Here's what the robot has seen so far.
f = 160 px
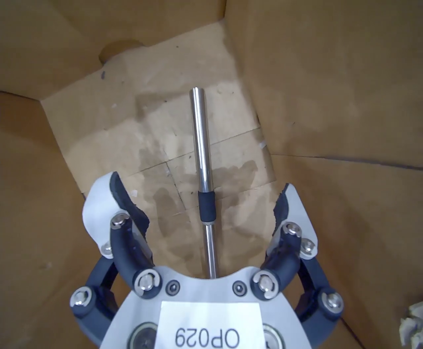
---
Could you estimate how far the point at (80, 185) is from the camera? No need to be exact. ~58 cm
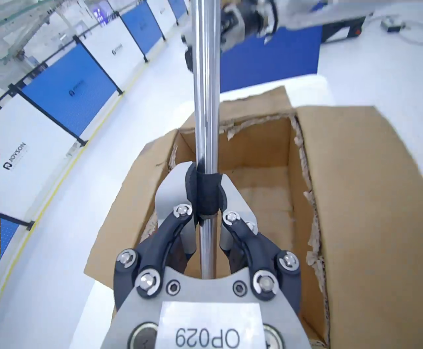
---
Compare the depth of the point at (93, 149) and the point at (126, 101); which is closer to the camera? the point at (93, 149)
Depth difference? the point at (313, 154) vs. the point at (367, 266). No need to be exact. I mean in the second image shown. ~7 cm
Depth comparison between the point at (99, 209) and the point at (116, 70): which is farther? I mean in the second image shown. the point at (116, 70)
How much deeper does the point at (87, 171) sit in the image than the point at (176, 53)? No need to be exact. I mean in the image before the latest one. ~8 cm
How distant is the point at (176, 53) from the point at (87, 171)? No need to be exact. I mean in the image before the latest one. ~51 cm
